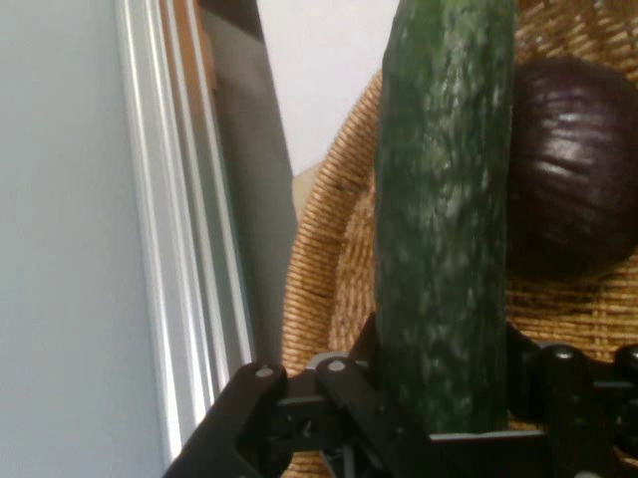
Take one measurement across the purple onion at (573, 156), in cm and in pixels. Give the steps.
True span ≈ 7.5 cm
Opposite edges: (573, 58), (573, 275)
Apparent span = 275 - 58 = 217 px
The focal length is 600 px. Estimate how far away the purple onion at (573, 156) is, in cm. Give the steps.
Distance = focal length · true span / apparent span = 600 · 7.5 / 217 = 20.7 cm
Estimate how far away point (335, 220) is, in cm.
26.0
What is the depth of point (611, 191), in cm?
19.4
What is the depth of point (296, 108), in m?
0.344
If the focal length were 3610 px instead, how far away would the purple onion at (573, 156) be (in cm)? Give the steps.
Distance = focal length · true span / apparent span = 3610 · 7.5 / 217 = 124.8 cm
